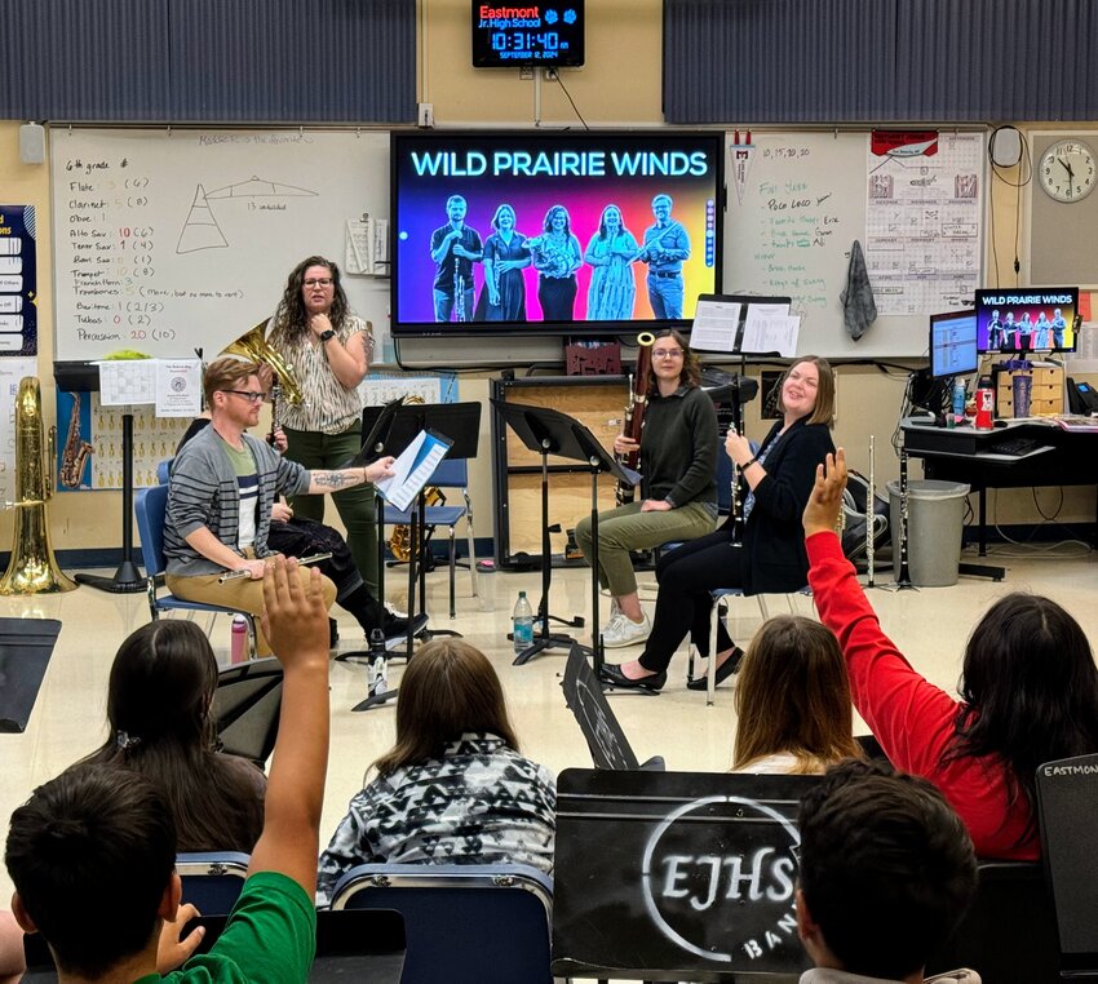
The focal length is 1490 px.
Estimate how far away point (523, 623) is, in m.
6.367
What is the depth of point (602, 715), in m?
2.949
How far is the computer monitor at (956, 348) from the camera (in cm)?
784.8
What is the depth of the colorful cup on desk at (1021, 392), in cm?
799.2
